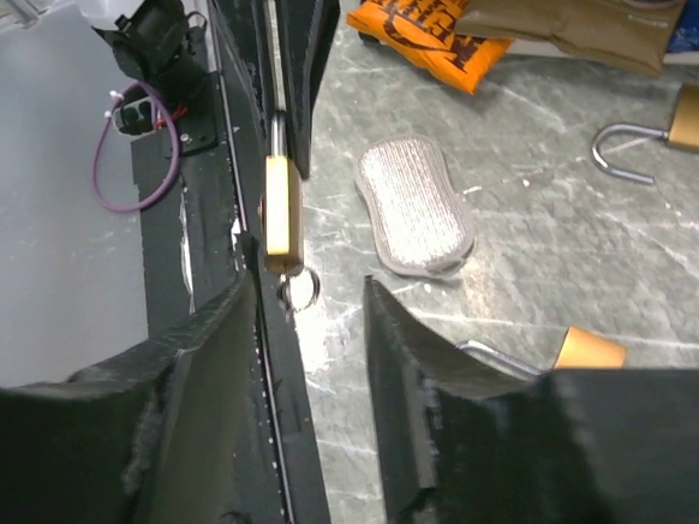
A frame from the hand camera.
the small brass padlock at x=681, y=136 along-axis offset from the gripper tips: 0.263 m
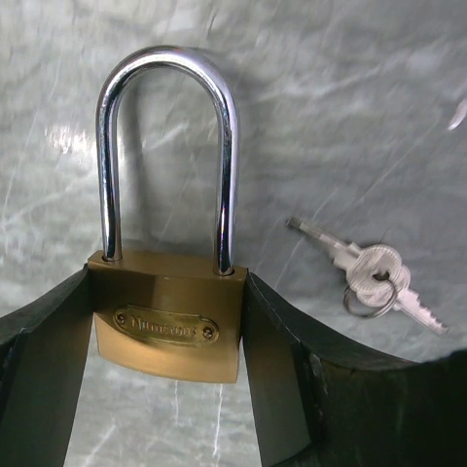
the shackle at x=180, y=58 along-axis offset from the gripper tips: 0.024 m
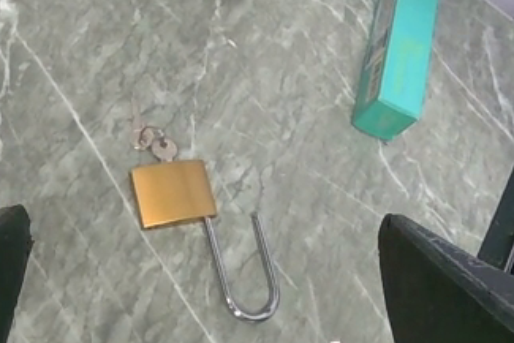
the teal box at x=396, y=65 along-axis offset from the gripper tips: 0.310 m
